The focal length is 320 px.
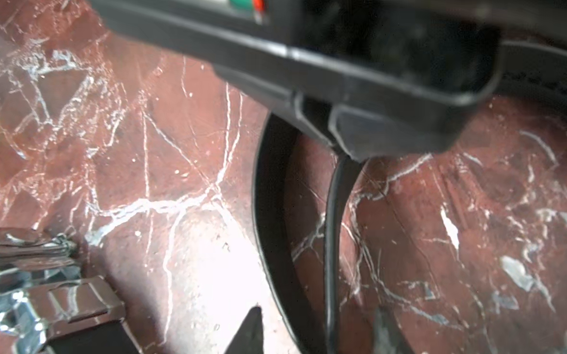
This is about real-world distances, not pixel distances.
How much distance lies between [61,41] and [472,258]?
11.96 inches

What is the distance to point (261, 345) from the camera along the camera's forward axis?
96mm

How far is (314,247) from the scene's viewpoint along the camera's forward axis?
154 millimetres

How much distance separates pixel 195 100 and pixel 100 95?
2.96 inches

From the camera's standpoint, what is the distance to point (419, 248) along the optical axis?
13.9cm

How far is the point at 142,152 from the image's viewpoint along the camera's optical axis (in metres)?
0.202

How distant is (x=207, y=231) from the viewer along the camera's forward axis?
17.5 cm

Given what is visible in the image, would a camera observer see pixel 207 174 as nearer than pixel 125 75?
Yes

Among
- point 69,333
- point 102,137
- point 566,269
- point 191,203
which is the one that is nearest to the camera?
point 566,269

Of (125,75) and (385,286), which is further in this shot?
(125,75)

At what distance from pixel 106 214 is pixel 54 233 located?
36 millimetres

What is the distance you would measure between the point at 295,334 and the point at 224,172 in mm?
84

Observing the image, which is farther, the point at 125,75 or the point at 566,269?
the point at 125,75

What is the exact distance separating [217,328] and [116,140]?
123 mm

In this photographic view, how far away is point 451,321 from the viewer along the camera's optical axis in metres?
0.129

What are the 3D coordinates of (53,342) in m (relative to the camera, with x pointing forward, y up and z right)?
(0.146, -0.060, -0.090)

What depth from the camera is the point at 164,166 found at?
0.637 feet

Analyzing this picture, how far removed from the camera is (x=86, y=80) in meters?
0.234

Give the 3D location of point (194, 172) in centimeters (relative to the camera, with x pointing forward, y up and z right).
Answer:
(18.7, 0.4, -4.9)

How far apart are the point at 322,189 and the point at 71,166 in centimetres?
16.3

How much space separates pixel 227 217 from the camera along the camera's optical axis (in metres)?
0.173

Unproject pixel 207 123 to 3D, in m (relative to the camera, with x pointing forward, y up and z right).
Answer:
(0.192, 0.030, -0.044)

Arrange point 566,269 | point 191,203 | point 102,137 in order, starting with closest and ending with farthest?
point 566,269 → point 191,203 → point 102,137
